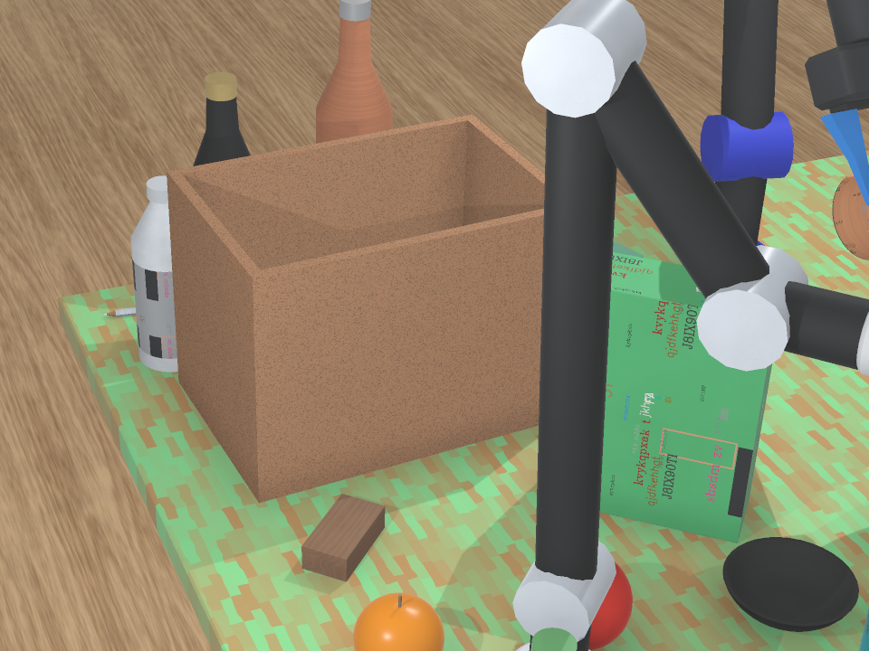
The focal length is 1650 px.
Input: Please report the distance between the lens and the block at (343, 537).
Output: 4.3 ft
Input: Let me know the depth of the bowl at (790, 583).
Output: 4.3 ft
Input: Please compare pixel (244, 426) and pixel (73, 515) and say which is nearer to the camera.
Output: pixel (244, 426)
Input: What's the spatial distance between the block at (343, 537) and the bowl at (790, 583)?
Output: 1.2 ft
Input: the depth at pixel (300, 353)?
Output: 4.4 ft
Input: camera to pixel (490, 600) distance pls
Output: 4.3 ft
